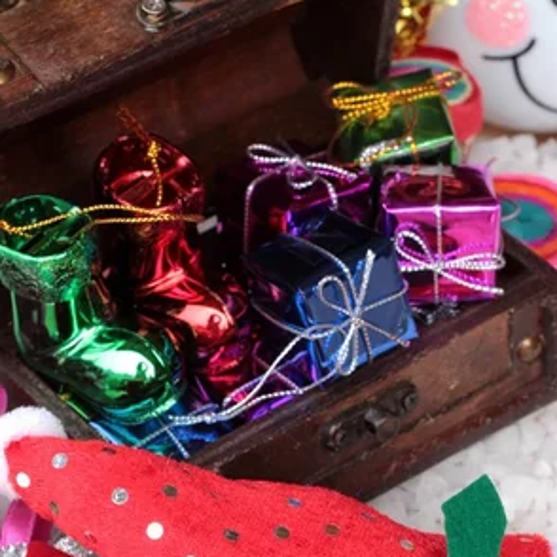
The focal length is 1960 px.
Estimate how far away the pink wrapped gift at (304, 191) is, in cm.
44.1
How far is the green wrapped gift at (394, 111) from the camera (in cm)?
44.7
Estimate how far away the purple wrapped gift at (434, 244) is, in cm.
42.8
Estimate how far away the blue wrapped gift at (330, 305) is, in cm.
41.3
